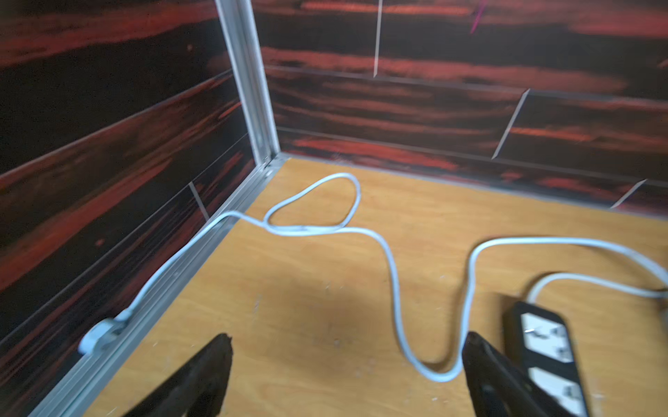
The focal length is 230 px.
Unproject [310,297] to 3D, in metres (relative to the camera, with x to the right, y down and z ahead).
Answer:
(-0.038, 0.098, 0.283)

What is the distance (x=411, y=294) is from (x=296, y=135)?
0.354m

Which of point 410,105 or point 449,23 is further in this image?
point 410,105

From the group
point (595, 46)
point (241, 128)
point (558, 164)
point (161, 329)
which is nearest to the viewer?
point (161, 329)

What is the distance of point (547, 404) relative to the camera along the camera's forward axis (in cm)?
6.1

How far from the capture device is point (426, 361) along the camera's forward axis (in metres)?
0.236

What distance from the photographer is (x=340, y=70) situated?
0.381 meters

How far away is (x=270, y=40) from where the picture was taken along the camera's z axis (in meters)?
0.378

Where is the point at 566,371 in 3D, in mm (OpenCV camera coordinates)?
(197, 132, 205)

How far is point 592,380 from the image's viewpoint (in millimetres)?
225

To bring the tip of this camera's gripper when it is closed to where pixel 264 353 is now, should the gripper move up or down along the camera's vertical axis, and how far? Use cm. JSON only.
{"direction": "down", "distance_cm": 8.7}

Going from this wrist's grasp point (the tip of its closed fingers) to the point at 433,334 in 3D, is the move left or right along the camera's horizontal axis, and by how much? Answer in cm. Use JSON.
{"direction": "right", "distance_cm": 9.8}

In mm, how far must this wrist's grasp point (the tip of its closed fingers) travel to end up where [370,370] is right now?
169

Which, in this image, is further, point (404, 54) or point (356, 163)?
point (356, 163)

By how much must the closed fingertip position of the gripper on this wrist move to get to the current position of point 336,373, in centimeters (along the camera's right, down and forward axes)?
(-0.6, 9.8, 13.4)

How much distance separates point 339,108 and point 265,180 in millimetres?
188

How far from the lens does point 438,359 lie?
0.237m

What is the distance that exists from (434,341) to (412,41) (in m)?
0.363

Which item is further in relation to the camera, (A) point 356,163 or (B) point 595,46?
(A) point 356,163

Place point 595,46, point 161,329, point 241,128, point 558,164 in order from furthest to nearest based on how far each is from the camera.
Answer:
1. point 241,128
2. point 558,164
3. point 595,46
4. point 161,329

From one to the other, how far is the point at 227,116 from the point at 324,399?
1.474ft

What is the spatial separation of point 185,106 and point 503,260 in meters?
0.506

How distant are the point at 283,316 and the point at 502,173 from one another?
1.380 ft

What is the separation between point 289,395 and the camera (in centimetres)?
21.8

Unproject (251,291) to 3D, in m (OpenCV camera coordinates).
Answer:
(-0.112, 0.093, 0.289)

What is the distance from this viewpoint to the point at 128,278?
31.1 centimetres

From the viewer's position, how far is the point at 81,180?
0.251 m
